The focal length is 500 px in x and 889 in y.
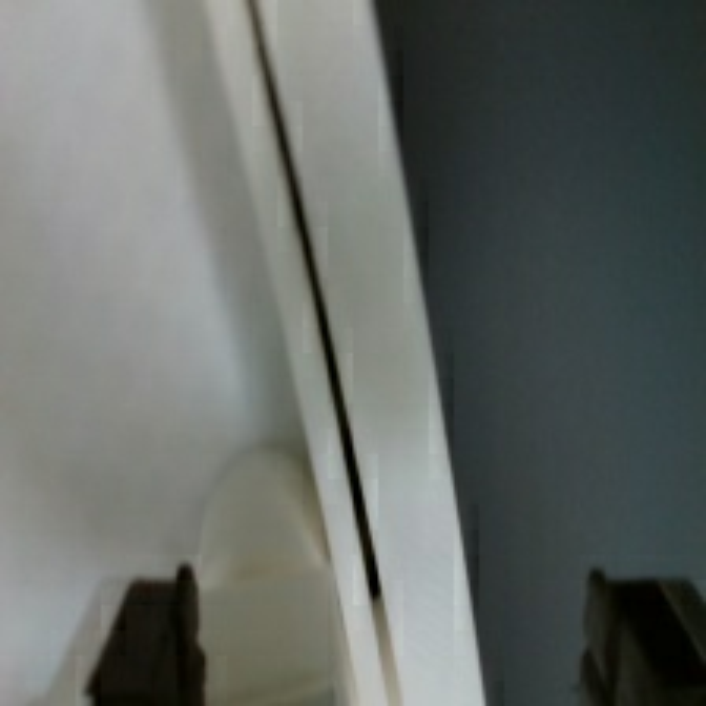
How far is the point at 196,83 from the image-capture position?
0.367 feet

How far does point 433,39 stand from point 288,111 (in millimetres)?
47

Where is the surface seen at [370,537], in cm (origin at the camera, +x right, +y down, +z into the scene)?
(0.3, 2.4, 11.1)

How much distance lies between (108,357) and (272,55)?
6.1cm

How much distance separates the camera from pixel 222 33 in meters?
0.088

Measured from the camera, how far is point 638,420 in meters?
0.153

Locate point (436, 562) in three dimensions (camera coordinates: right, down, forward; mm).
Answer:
(18, 28, 116)

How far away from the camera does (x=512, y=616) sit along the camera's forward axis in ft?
0.517

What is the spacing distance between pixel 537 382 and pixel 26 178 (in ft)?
0.434

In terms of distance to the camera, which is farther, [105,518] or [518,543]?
[518,543]

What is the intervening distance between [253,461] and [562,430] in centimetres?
9.0

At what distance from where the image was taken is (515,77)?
0.419 ft

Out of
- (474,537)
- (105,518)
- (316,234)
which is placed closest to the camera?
(316,234)

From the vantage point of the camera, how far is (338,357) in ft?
0.337

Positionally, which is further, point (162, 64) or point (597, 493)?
point (597, 493)

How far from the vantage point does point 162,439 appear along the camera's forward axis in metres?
0.125

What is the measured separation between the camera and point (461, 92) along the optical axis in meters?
0.126

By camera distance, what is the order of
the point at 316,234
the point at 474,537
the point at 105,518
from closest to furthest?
the point at 316,234, the point at 105,518, the point at 474,537

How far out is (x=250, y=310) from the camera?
0.123 m

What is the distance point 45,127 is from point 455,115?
9.5 cm

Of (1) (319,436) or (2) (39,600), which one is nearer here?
(1) (319,436)

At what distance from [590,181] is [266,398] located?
0.306ft

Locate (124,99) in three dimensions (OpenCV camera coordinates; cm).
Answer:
(-5.1, -3.1, 11.0)
